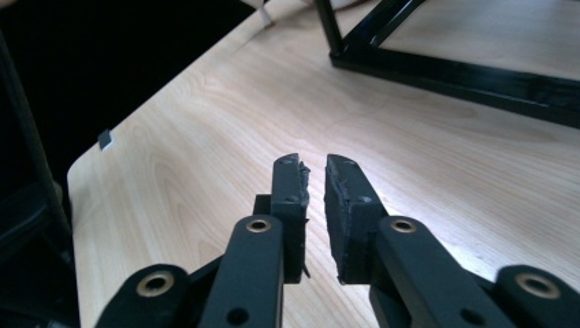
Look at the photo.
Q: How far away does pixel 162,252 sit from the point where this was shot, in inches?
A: Around 10.6 in.
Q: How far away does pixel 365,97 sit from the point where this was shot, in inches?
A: Around 10.9 in.
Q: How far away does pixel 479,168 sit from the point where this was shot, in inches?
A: Around 7.6 in.
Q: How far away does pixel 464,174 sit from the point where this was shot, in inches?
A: Around 7.7 in.
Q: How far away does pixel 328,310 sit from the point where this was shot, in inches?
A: Around 7.2 in.
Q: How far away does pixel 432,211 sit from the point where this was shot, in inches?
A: Around 7.5 in.
